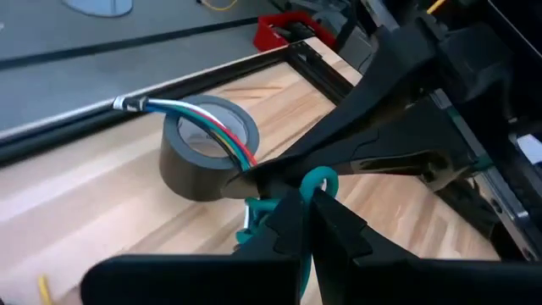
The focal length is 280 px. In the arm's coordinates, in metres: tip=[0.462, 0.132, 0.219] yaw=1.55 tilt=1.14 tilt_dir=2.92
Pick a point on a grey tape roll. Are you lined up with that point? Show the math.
Grey tape roll: pixel (199, 157)
Spot straight below the gripper: below the picture
Error right in the picture ≈ -0.037 m
Error up in the picture ≈ 0.124 m
Picture right, in the arm's axes = (cos(yaw), sin(yaw)) = (cos(1.55), sin(1.55)) = (0.021, 1.000)
Picture up, in the arm's axes = (-sin(yaw), cos(yaw)) = (-1.000, 0.021)
Move = error right × picture right + error up × picture up = -0.037 × (0.021, 1.000) + 0.124 × (-1.000, 0.021) = (-0.125, -0.034) m
New position = tip + move = (0.462, 0.132) + (-0.125, -0.034) = (0.337, 0.098) m
Distance to move = √((-0.125)² + (-0.034)²) = 0.130 m
Lined up (within 0.02 m)? 0.130 ≥ 0.02, so no
